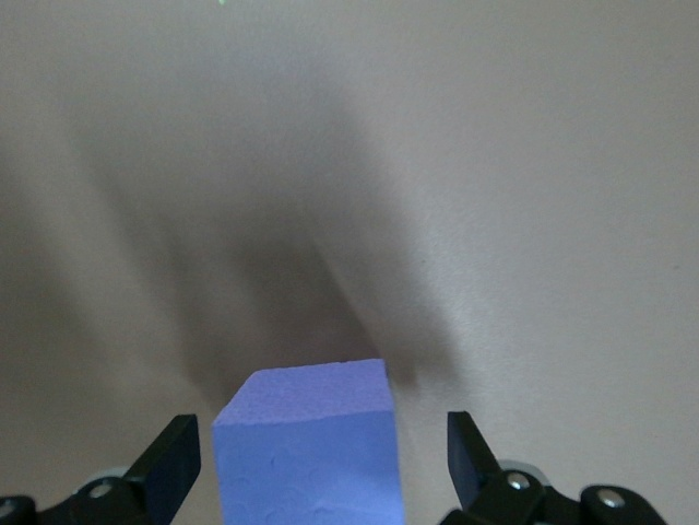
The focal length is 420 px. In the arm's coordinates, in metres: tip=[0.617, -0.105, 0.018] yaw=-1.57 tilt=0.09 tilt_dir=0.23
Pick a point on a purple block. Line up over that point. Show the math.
Purple block: at (310, 448)
Where the gripper would land: (324, 418)
Gap right in the picture ≈ -0.001 m
Gap up in the picture ≈ 0.004 m
Picture right, in the arm's axes = (cos(yaw), sin(yaw)) = (cos(-1.57), sin(-1.57)) = (0.001, -1.000)
Picture up, in the arm's axes = (-sin(yaw), cos(yaw)) = (1.000, 0.001)
Move = gap right × picture right + gap up × picture up = -0.001 × (0.001, -1.000) + 0.004 × (1.000, 0.001) = (0.004, 0.001) m
Goal = tip + move = (0.617, -0.105) + (0.004, 0.001) = (0.621, -0.104) m
Length of the move = √(0.004² + 0.001²) = 0.004 m
Lined up to begin with (within 0.02 m)? 0.004 < 0.02, so yes
